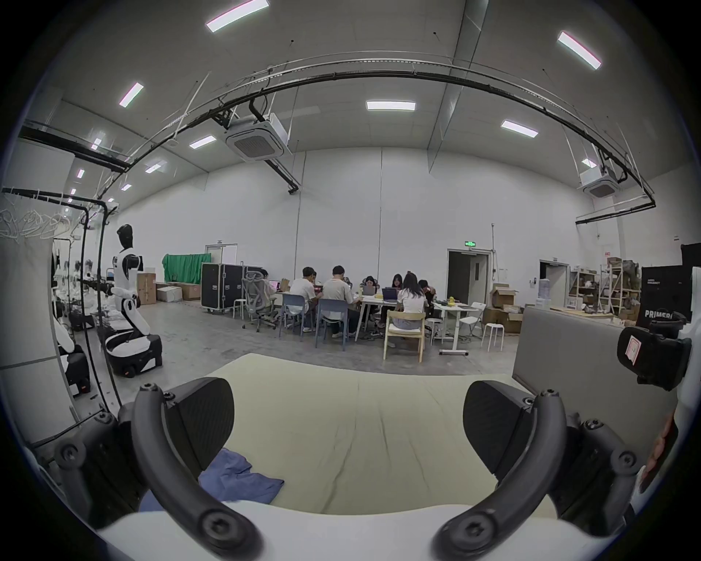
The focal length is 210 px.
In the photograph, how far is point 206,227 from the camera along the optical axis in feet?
22.745

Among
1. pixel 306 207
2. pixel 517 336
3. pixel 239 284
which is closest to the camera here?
pixel 517 336

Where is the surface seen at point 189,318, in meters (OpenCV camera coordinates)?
(-3.749, 0.864, 3.840)

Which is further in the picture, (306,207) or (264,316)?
(306,207)

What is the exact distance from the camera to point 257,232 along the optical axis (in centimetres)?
659.1

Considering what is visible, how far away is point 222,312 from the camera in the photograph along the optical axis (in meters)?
5.000

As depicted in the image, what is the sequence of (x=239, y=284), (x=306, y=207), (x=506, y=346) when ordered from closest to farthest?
(x=506, y=346) < (x=239, y=284) < (x=306, y=207)

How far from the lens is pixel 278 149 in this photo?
121.22 inches

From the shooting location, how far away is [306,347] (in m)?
3.177

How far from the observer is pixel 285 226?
21.146 ft

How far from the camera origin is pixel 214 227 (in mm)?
6868

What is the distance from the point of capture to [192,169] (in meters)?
6.372

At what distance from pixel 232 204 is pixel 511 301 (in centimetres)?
1004.4

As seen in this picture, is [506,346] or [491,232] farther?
[491,232]

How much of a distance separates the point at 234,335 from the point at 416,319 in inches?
120.36

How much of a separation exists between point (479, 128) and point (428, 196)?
274.5 cm

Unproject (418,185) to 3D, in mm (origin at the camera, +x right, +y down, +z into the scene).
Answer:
(2132, -3003, 5846)

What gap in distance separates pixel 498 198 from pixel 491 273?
2.573m

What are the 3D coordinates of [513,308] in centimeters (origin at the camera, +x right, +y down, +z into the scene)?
(429.3, 70.9, 435.1)

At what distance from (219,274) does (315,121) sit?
4939 millimetres

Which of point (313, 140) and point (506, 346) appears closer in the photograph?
point (506, 346)

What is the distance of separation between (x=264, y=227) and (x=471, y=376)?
7009 millimetres

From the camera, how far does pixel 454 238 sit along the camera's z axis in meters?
5.735
